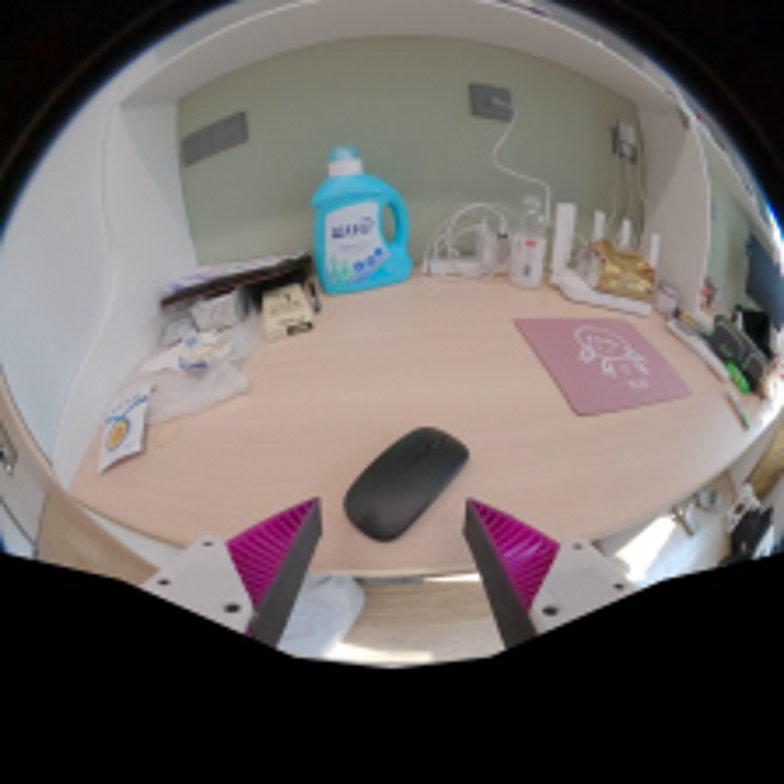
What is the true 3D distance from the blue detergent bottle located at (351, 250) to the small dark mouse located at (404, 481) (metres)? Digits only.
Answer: 0.419
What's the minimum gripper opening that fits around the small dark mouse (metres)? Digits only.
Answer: 0.053
